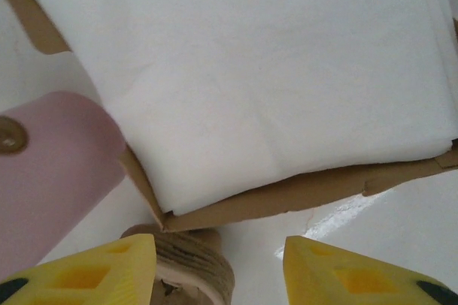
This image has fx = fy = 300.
Question: Based on the hand-eye camera, up or down to aim at the brown pulp cup carrier at column 195, row 267?
Answer: Down

Question: Give me the range from the camera to the brown pulp cup carrier at column 195, row 267.
Answer: 0.216m

Question: Which way is the brown pulp cup carrier at column 195, row 267 from the fingertips, left or right, and how far?
Answer: 0.017m left

